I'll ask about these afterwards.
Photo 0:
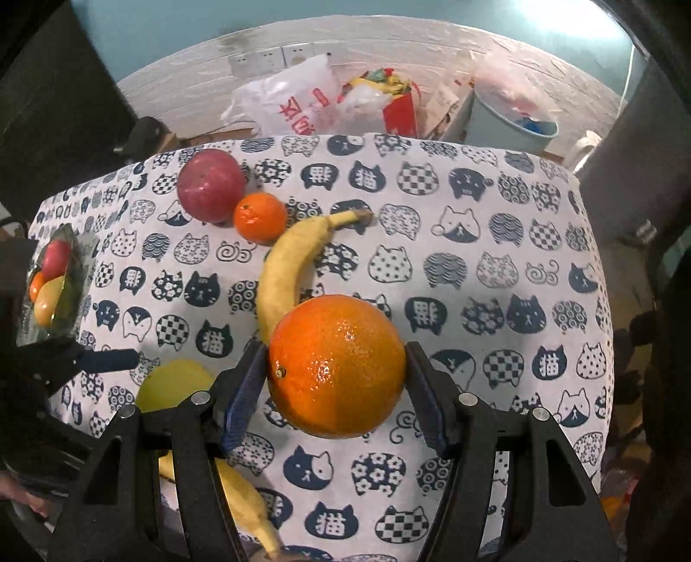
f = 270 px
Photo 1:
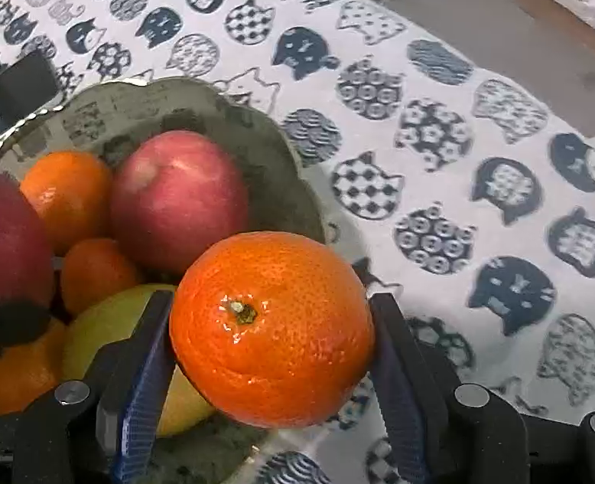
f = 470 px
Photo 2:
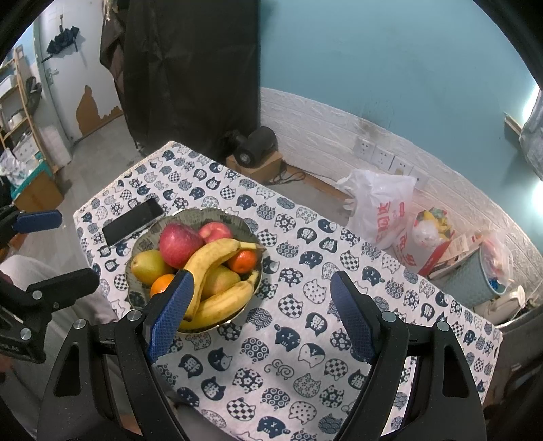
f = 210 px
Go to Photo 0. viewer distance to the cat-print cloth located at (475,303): 8in
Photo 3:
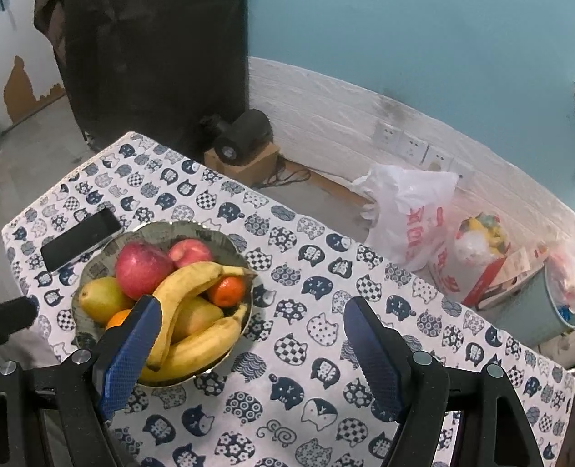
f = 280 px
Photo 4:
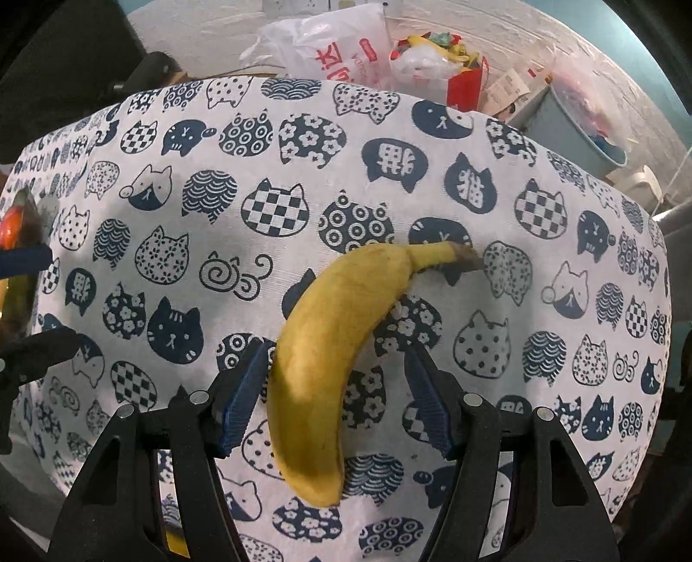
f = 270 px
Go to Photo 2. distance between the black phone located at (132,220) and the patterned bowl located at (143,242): 4in
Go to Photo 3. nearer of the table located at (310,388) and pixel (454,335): the table located at (310,388)
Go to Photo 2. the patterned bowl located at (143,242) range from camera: 14in
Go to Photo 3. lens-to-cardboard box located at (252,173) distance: 39in
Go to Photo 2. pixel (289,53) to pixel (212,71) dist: 13in
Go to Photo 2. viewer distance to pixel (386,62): 18in
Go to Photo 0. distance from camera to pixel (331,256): 9in
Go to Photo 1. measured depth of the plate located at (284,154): 9in
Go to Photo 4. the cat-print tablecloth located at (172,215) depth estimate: 6in
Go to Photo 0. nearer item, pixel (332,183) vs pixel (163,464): pixel (163,464)
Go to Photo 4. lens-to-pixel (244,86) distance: 6in
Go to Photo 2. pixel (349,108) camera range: 27in
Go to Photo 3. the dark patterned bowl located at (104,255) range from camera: 14in
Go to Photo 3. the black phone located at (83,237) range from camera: 16in
